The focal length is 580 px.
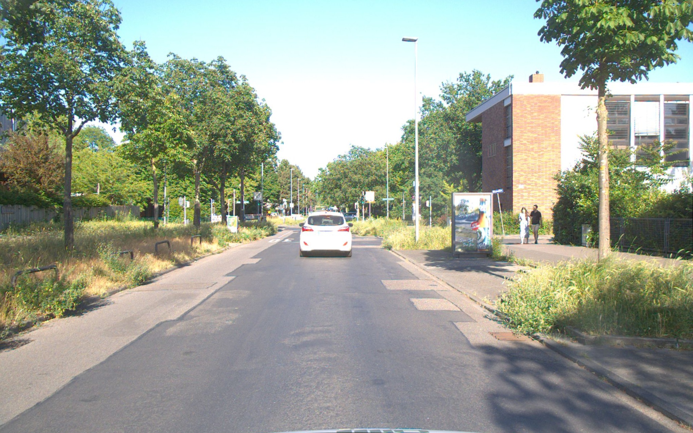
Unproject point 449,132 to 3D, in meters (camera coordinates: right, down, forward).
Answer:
(9.66, -7.66, 57.86)

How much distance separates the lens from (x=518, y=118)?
4200 cm

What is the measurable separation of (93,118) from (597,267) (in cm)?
1280

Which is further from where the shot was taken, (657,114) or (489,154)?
(489,154)

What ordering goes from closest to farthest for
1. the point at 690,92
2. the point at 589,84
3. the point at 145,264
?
the point at 589,84
the point at 145,264
the point at 690,92

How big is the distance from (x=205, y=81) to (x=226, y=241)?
10.1 meters

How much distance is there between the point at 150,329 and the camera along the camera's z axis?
26.3 ft

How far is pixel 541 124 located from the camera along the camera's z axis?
42.1 meters

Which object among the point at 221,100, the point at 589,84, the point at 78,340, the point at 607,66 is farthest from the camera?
the point at 221,100

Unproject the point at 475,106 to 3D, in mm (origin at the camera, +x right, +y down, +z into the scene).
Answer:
(12305, -10121, 58039)

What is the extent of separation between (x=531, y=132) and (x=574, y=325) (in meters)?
36.8

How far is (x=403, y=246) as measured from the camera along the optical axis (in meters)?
23.7

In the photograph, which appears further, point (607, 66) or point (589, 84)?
point (589, 84)

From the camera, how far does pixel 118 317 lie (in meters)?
8.94

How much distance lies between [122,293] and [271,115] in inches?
1246

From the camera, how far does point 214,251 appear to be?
73.6ft

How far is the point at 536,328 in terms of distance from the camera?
304 inches

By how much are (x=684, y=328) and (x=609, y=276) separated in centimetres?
111

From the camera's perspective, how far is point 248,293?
11021 millimetres

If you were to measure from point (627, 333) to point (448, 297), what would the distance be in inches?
171

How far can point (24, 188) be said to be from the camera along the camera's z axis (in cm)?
3758

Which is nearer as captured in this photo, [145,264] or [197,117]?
[145,264]

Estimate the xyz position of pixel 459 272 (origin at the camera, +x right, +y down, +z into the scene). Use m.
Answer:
(2.71, 1.43, 14.67)
